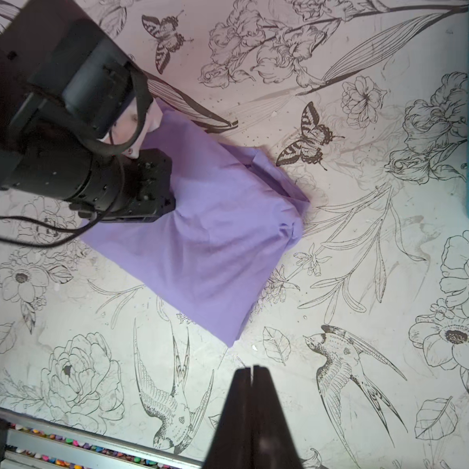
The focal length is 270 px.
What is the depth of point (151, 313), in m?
0.376
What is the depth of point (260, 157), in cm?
35.9
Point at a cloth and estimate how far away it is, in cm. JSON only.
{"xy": [206, 255], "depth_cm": 35.9}
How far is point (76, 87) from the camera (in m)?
0.159
